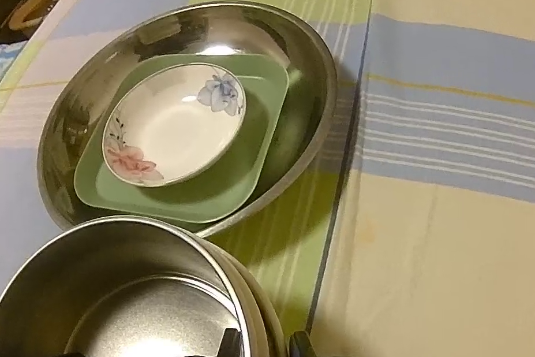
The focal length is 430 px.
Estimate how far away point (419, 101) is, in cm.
26.0
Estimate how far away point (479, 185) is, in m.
0.226
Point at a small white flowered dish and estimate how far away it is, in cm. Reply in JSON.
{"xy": [180, 118], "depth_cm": 29.5}
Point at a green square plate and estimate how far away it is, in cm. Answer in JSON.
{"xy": [219, 190], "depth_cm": 26.3}
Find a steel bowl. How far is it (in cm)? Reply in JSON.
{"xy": [212, 26], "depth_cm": 30.3}
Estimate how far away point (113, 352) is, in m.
0.170
